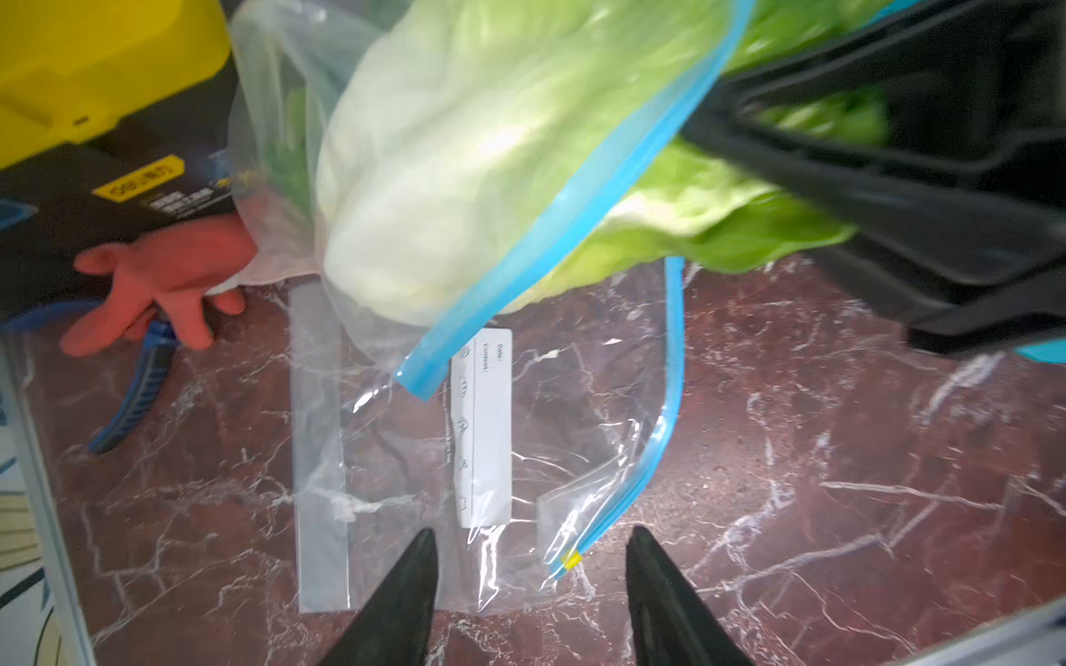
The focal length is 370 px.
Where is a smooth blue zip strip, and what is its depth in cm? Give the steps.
Pixel: (594, 190)
Edges: (568, 182), (604, 216)
Span in pixels = √((604 - 568)² + (216 - 182)²) = 50 px
True span ≈ 1.2 cm
Distance = focal length × true span / span in pixels = 370 × 1.2 / 50 = 8.9 cm
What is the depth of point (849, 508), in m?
0.30
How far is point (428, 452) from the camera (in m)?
0.30
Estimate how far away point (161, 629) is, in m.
0.30
